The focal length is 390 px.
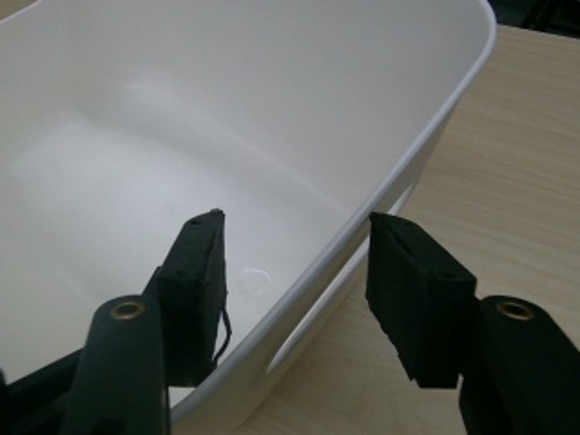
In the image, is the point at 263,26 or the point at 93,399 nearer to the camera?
the point at 93,399

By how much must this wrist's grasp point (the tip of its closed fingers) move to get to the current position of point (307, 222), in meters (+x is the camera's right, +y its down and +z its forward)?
(0.009, -0.006, 0.137)

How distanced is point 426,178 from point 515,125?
90 mm

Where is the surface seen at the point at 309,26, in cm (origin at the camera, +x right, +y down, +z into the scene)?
(1.0, -10.7, 22.0)

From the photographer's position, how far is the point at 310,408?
0.662ft

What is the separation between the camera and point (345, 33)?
8.28 inches

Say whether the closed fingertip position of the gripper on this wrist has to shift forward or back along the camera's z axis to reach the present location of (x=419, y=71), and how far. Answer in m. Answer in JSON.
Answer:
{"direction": "forward", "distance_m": 0.083}

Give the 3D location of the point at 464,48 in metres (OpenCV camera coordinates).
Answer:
(0.076, -0.074, 0.176)

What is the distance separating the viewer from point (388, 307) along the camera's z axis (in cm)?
9.0

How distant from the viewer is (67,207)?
0.25 m

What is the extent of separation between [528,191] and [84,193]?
11.86 inches

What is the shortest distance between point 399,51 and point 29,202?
0.25 m

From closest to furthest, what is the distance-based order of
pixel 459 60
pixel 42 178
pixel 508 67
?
pixel 459 60
pixel 42 178
pixel 508 67

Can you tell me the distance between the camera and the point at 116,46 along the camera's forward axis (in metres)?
0.29

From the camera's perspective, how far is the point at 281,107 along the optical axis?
0.26 m

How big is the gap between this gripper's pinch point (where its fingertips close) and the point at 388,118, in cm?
13.1

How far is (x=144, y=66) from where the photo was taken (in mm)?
299

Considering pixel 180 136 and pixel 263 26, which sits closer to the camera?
pixel 263 26

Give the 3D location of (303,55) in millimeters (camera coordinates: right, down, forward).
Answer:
(8, -95, 231)

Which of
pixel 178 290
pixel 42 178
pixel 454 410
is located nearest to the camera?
pixel 178 290

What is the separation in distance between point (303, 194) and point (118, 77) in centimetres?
17.7

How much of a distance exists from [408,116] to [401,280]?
0.477 ft

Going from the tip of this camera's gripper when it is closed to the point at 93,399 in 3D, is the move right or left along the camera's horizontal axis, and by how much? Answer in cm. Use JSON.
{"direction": "left", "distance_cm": 2.7}

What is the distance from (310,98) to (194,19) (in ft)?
0.33

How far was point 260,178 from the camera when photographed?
266 mm

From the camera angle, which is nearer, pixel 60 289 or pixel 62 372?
pixel 62 372

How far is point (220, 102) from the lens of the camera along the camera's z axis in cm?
28.4
